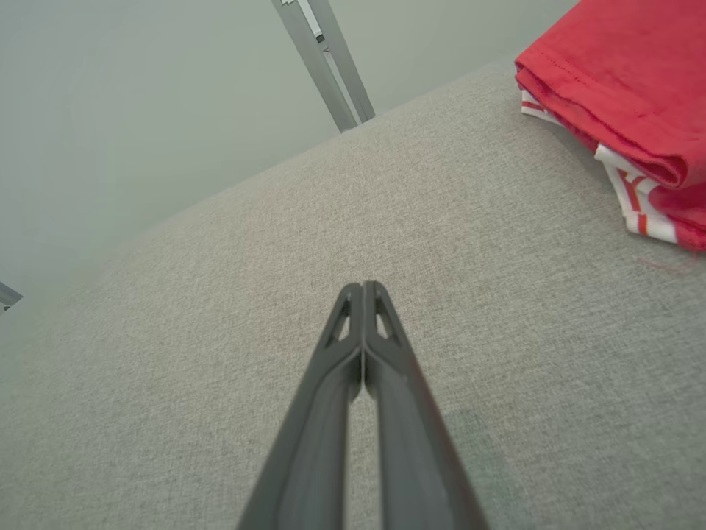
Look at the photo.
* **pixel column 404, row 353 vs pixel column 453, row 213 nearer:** Pixel column 404, row 353
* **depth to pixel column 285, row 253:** 268 mm
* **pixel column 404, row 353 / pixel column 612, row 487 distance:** 102 mm
